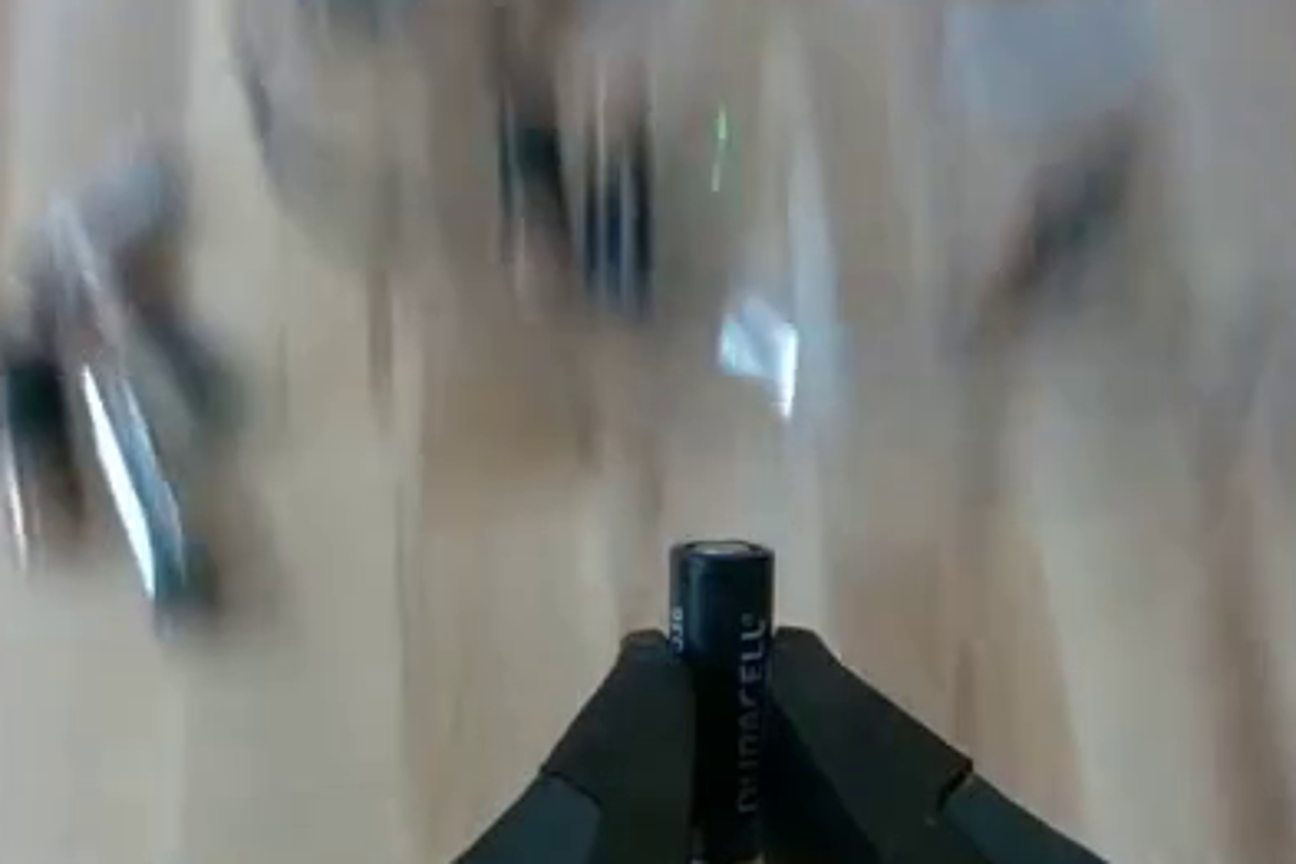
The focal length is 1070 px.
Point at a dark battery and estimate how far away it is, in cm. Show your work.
Pixel: (720, 565)
Edge pixels: (722, 542), (722, 862)
Size in the image = 862 - 542 = 320 px
Actual size: about 2.8 cm
Depth = focal length * actual size / size in the image = 1070 * 2.8 / 320 = 9.4 cm
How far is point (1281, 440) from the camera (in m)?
0.227
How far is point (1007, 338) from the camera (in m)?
0.234
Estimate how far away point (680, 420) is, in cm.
23.3
